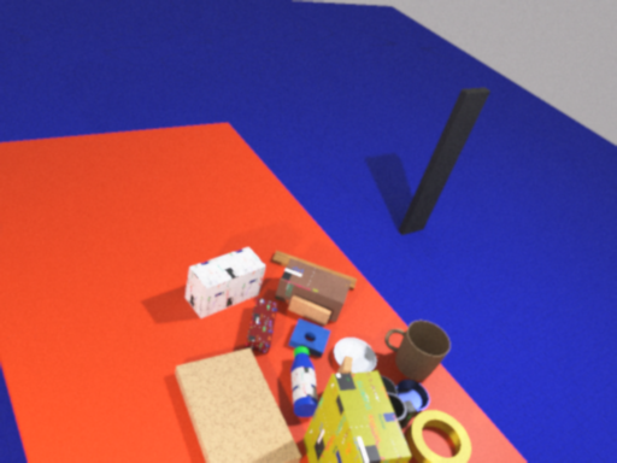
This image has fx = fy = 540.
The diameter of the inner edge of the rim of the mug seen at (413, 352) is 8.8 cm.
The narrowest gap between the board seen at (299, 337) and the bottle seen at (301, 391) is 1.7 cm.
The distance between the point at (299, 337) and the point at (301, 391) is 14.6 cm.
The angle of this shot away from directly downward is 52 degrees.
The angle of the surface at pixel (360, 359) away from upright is 89 degrees.
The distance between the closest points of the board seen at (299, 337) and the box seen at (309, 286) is 4.4 cm.
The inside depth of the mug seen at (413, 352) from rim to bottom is 8.0 cm.
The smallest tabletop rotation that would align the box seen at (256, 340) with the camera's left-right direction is 85 degrees.
